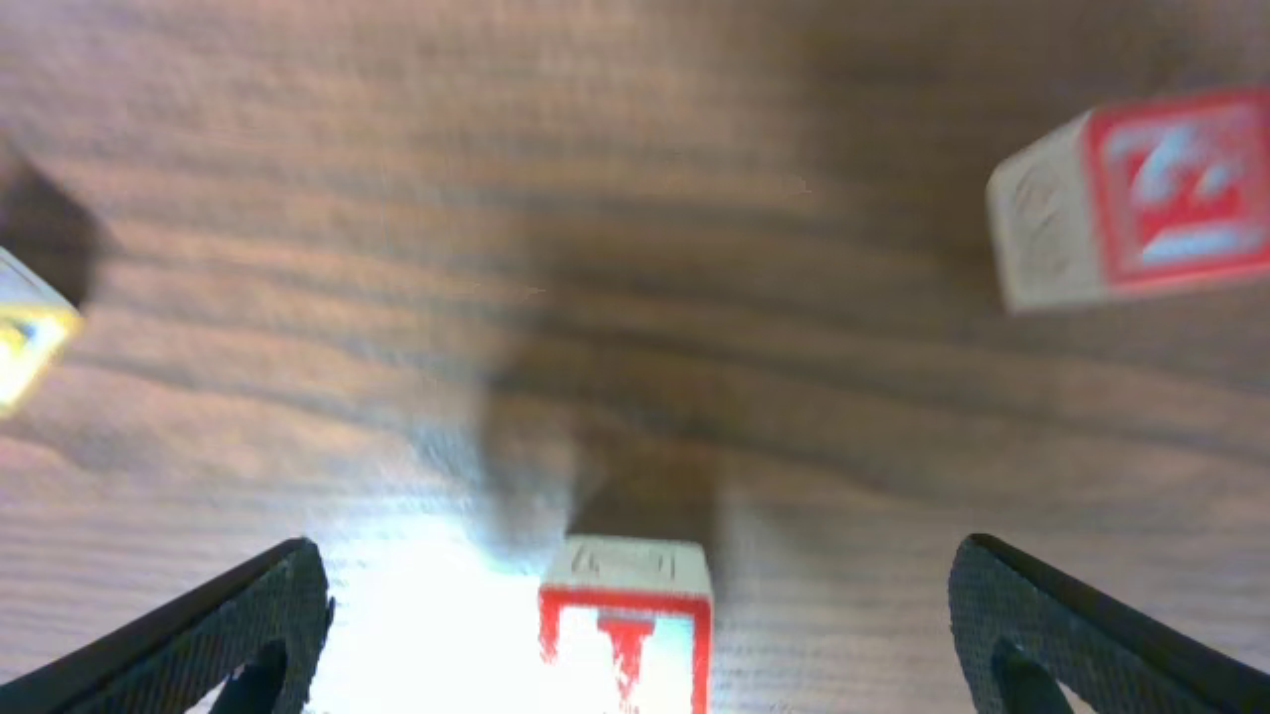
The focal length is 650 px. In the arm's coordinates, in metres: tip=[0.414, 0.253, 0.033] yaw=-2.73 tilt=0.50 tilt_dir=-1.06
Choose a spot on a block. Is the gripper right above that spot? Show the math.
Block: pixel (1132, 199)
Where the gripper would land: (634, 559)
Gap right in the picture ~ 0.081 m
Gap up in the picture ~ 0.062 m
Picture right, in the arm's axes = (cos(yaw), sin(yaw)) = (cos(-2.73), sin(-2.73)) = (-0.916, -0.400)
Picture up, in the arm's axes = (-sin(yaw), cos(yaw)) = (0.400, -0.916)
Move = gap right * picture right + gap up * picture up = 0.081 * (-0.916, -0.400) + 0.062 * (0.400, -0.916) = (-0.049, -0.089) m
Target = tip + move = (0.414, 0.253) + (-0.049, -0.089) = (0.365, 0.164) m
Length of the move = sqrt((-0.049)**2 + (-0.089)**2) = 0.102 m
Lined up (within 0.02 m)? 0.102 >= 0.02, so no
